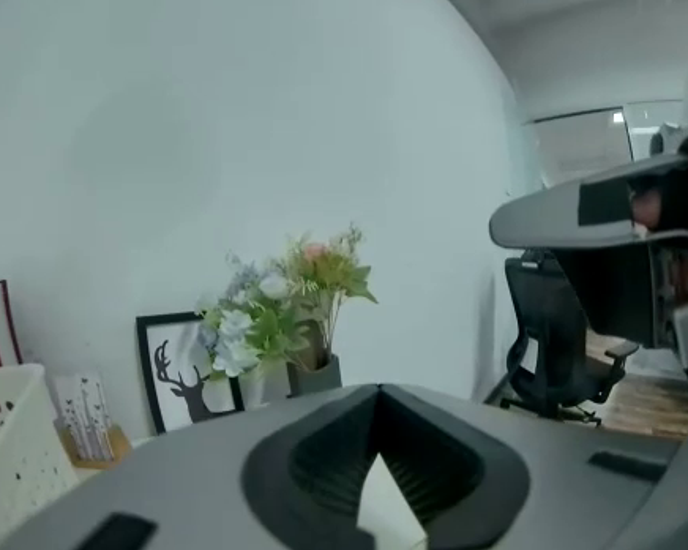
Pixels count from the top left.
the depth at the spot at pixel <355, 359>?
59.2 cm

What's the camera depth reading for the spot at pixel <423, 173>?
71.4 cm

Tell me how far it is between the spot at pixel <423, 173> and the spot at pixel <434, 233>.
20.7 cm

